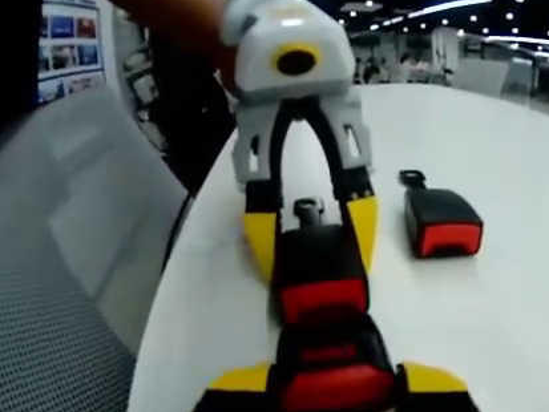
Input: Camera-wise, pixel (451, 29) or pixel (299, 12), which is closer? Tell me briefly.
Output: It looks like pixel (299, 12) is nearer.
Input: How far back from the lens is pixel (174, 322) in mm? No need to be exact. Tell me briefly.
Output: Roughly 169 mm from the viewpoint.
Input: Pixel (479, 390) — depth in mm? No need to be exact. Tell me briefly.
Output: Maybe 83 mm.
Input: From where this photo was taken, how far away is pixel (261, 154) in mm? No need to be exact. Tell me briefly.
Output: About 191 mm from the camera.
Input: Depth to pixel (157, 237), please. Report lengths in mm. No need to be exact. Tell me briefly.
Output: I'd estimate 269 mm.
Input: Not the pixel distance, the real one: how far is pixel (451, 29) from pixel (299, 12) in mm? No need to be exact. Tell me briefly.
Output: My estimate is 6044 mm.
Input: What's the range from the camera to pixel (291, 81) in mm? No need to be exact. Tell me briefly.
Output: I'd estimate 159 mm.
